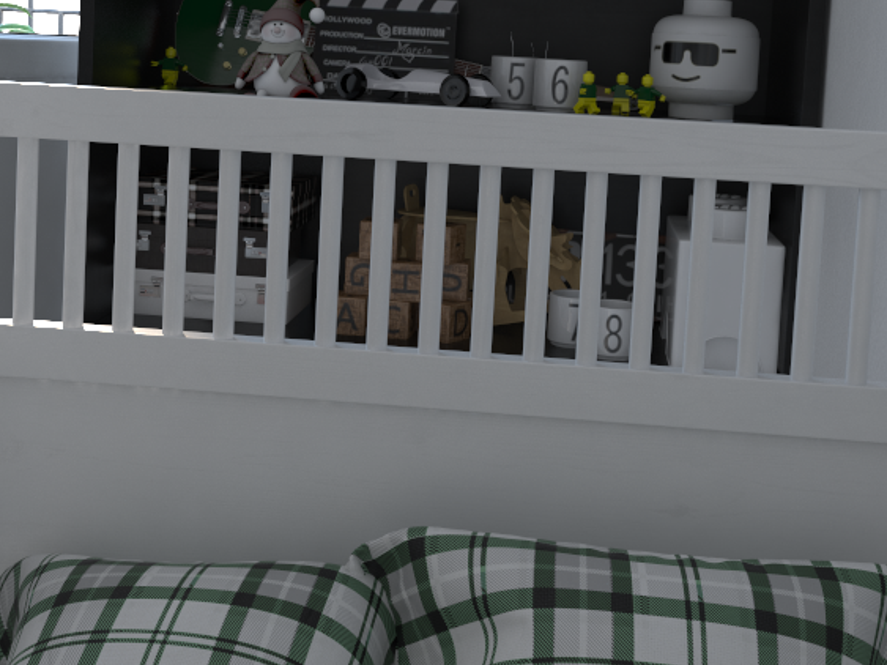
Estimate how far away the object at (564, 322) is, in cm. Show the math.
Opposite edges: (564, 288), (561, 347)
Physical size ≈ 7.8 cm
Size in pixels = √((564 - 561)² + (347 - 288)²) = 59 px
Focal length ≈ 1400 px
Depth = focal length × physical size / size in pixels = 1400 × 7.8 / 59 = 185.1 cm
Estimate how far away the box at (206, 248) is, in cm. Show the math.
Opposite edges: (136, 249), (304, 259)
Physical size ≈ 23.3 cm
Size in pixels = √((304 - 136)² + (259 - 249)²) = 168 px
Depth = focal length × physical size / size in pixels = 1400 × 23.3 / 168 = 194.2 cm
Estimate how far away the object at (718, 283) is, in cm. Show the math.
Opposite edges: (725, 194), (725, 373)
Physical size ≈ 23.4 cm
Size in pixels = 373 - 194 = 179 px
Depth = focal length × physical size / size in pixels = 1400 × 23.4 / 179 = 183.0 cm
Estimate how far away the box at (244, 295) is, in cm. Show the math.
Opposite edges: (133, 300), (312, 289)
Physical size ≈ 24.8 cm
Size in pixels = √((312 - 133)² + (300 - 289)²) = 179 px
Depth = focal length × physical size / size in pixels = 1400 × 24.8 / 179 = 194.0 cm
